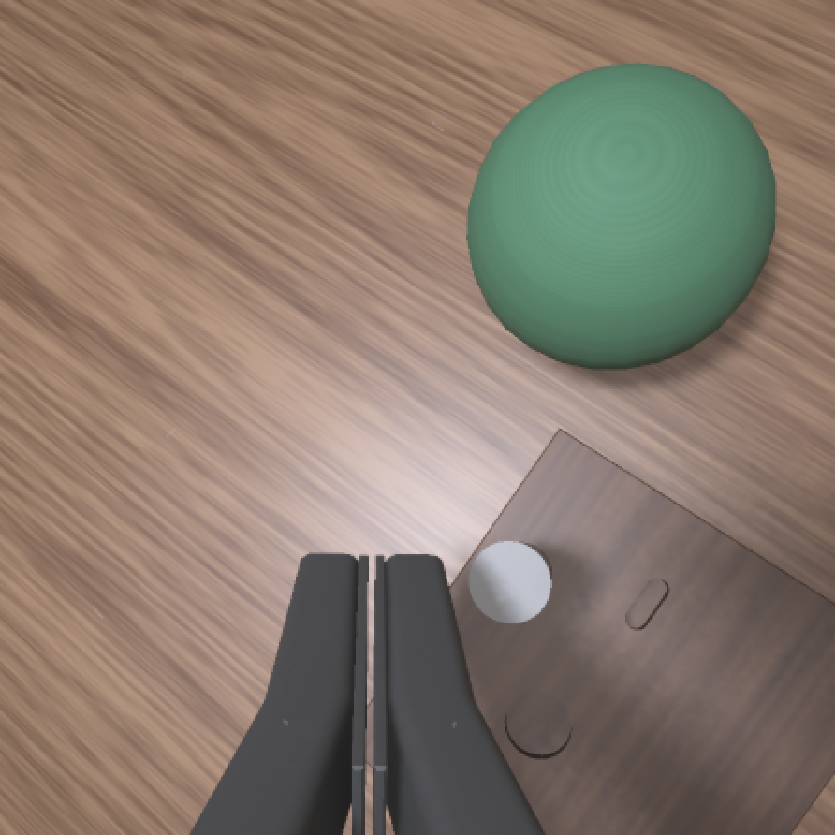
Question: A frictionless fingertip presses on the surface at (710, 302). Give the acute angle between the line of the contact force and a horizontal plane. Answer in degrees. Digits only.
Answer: 26

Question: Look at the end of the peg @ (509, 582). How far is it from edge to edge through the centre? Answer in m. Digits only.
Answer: 0.015

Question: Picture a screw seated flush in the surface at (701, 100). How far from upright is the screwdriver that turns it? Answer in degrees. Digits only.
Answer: 38

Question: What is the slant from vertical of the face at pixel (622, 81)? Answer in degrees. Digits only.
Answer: 56

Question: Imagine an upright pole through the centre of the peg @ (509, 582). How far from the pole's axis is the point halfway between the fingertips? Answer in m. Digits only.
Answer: 0.021

